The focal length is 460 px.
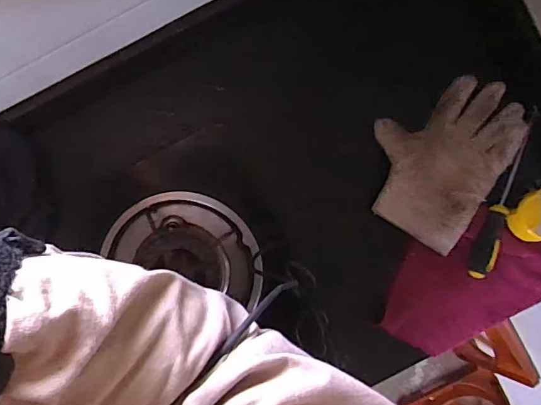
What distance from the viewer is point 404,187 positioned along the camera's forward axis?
25.50 inches

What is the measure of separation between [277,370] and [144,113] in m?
0.49

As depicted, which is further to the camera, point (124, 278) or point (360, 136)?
point (360, 136)

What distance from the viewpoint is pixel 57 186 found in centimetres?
61.5

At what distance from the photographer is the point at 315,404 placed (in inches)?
9.41

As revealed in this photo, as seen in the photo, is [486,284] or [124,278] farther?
[486,284]

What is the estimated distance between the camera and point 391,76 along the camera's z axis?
684 millimetres

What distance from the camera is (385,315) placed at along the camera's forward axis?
2.158 ft

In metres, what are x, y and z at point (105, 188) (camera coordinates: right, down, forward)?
(-0.239, -0.021, 0.649)

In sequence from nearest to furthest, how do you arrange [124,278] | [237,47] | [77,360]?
[77,360] → [124,278] → [237,47]

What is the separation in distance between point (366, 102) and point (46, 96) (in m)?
0.45

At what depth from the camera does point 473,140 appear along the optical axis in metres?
0.65

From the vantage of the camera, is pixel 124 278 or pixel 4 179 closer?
pixel 124 278

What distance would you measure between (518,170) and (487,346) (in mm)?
828

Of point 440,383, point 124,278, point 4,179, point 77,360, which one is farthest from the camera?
point 440,383

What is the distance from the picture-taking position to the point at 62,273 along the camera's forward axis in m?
0.21

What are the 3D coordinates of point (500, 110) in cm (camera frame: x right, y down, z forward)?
(31.6, -12.6, 65.3)

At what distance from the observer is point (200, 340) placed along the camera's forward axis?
0.844ft

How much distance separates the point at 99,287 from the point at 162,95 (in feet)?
1.53

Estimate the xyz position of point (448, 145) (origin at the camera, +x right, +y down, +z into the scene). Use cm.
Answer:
(24.5, -7.8, 64.8)

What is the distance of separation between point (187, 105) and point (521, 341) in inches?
39.49

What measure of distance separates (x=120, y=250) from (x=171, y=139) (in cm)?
17.9

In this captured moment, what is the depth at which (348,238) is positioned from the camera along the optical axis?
0.70 meters
